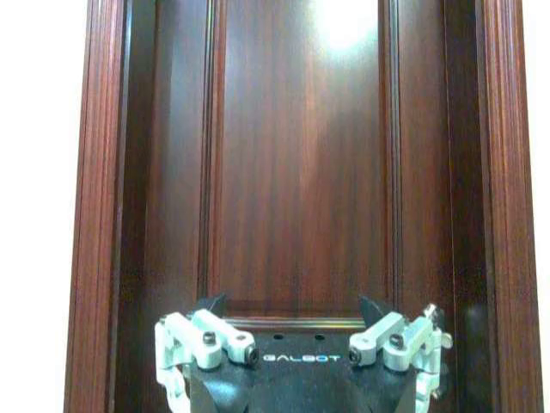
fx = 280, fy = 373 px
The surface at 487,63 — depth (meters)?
0.535m.
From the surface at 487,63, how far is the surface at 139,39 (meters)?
0.686m.
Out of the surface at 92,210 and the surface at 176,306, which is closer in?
The surface at 92,210.
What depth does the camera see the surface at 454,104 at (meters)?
0.601m.
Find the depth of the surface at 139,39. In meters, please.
0.567m.
